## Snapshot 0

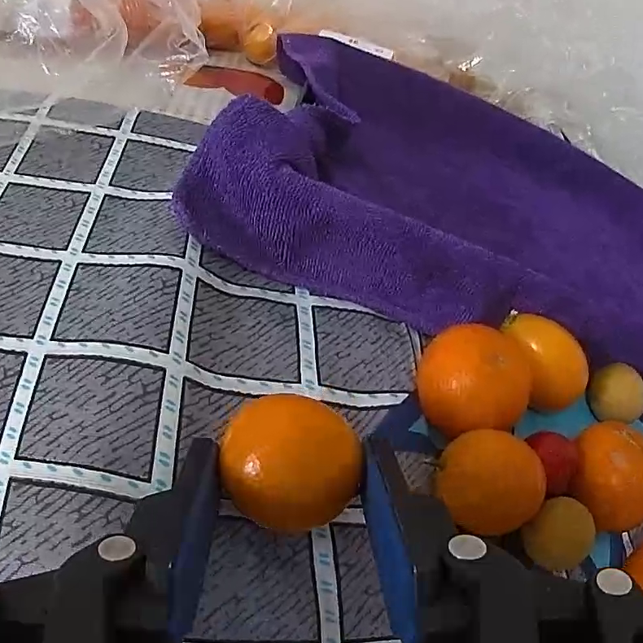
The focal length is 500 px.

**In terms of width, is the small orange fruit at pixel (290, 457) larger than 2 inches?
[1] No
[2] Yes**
1

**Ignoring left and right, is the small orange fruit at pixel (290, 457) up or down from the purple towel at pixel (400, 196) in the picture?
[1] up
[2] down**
2

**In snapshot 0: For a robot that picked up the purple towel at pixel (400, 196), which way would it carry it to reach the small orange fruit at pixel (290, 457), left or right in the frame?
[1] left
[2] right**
1

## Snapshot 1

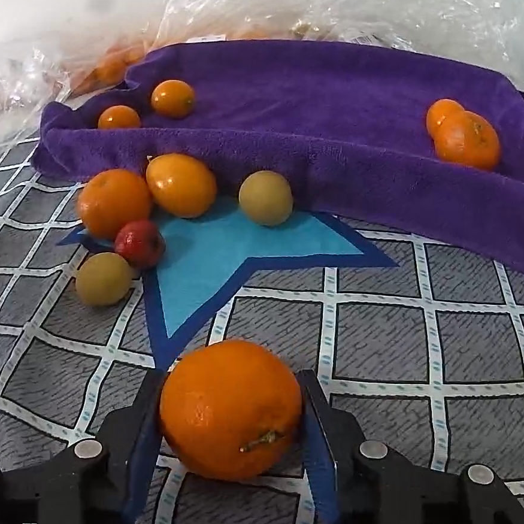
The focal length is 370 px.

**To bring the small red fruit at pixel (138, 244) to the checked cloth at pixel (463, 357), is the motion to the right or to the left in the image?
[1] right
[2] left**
1

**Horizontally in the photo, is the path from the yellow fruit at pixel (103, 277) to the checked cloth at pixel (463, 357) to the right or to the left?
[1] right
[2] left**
1

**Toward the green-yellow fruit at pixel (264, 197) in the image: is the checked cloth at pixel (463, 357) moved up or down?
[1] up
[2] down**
1

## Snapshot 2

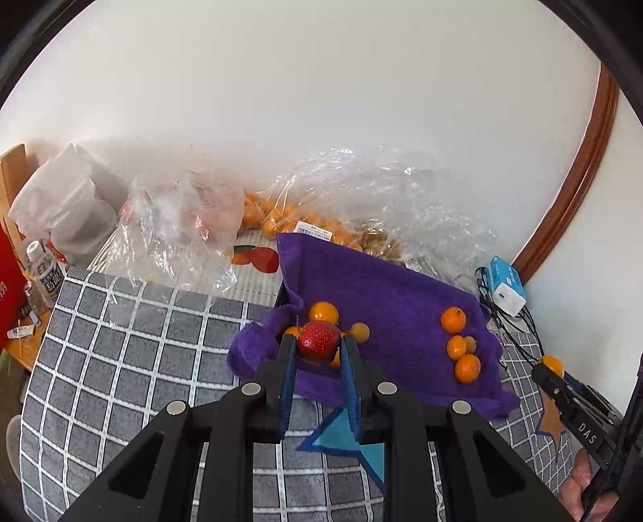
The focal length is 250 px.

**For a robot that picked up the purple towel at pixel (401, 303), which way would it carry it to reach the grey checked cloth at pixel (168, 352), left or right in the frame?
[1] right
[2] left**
2

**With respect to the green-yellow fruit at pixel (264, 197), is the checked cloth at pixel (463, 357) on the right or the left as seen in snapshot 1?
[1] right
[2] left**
1

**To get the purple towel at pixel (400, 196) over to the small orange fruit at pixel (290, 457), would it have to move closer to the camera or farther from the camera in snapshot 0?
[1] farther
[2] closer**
2

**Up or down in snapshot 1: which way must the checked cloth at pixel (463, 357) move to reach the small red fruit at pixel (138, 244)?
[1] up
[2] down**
1

